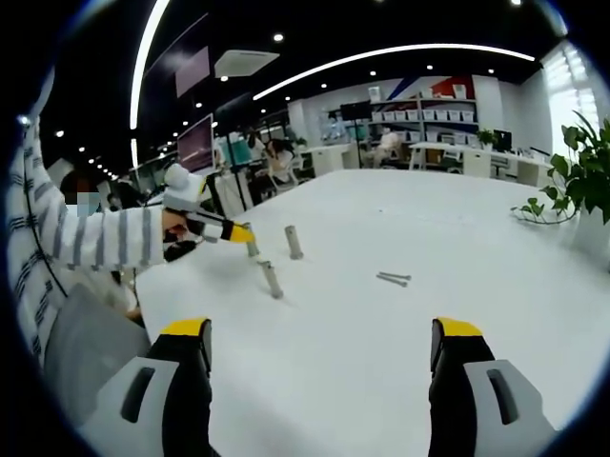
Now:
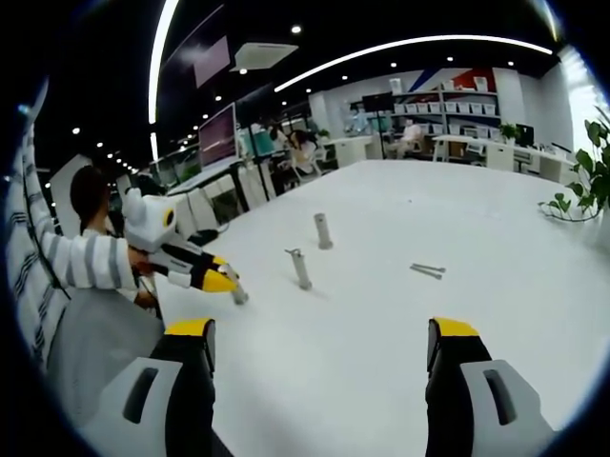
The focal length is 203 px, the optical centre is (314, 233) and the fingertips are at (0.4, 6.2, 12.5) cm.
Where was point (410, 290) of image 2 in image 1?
[379, 298]
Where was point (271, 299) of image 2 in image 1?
[243, 309]
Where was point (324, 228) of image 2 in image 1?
[294, 240]
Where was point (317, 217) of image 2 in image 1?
[288, 229]
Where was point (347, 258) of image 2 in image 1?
[317, 268]
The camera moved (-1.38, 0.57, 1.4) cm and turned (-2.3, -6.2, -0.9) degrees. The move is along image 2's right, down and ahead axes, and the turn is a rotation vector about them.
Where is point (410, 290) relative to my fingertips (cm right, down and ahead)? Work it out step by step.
In image 1: (379, 298)
Lens distortion: too large to triangulate
Depth ≈ 23.9 cm
Right of the camera ≈ 12.7 cm
Down from the camera ≈ 7.6 cm
Offset = (right, down, depth) − fingertips = (12.7, 7.6, 23.9) − (0.4, 6.2, 12.5) = (12.3, 1.4, 11.4) cm
Is that point where the fingertips would close? no
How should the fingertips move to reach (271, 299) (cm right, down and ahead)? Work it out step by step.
In image 1: (243, 309)
Lens distortion: small
Without the rotation = (243, 309) rotated by (2.3, 6.2, 0.9) degrees = (267, 297)
Parallax in x = 267 − 271 = -4 px, too small to triangulate
Depth ≈ 28.2 cm
Right of the camera ≈ -6.4 cm
Down from the camera ≈ 9.8 cm
Offset = (right, down, depth) − fingertips = (-6.4, 9.8, 28.2) − (0.4, 6.2, 12.5) = (-6.8, 3.6, 15.7) cm
Is that point where the fingertips would close? no
